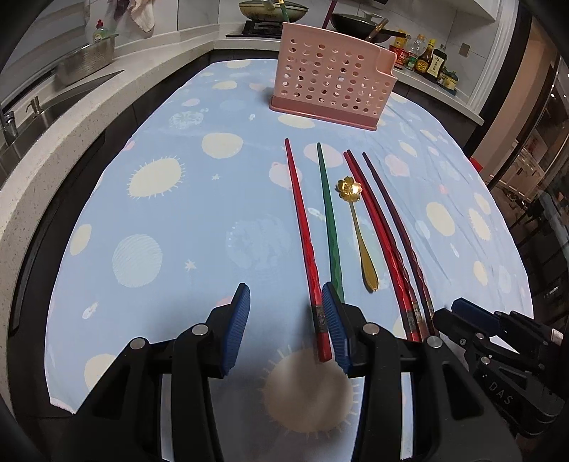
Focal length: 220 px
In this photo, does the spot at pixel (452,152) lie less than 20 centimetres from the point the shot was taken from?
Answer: no
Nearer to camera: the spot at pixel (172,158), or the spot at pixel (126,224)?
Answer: spot at pixel (126,224)
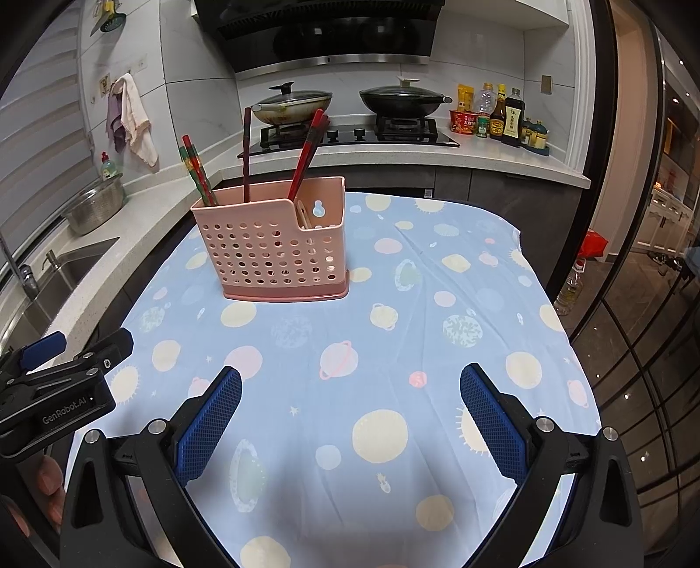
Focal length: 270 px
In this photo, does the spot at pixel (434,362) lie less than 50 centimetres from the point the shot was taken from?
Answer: yes
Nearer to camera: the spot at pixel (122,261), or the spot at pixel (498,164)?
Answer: spot at pixel (122,261)
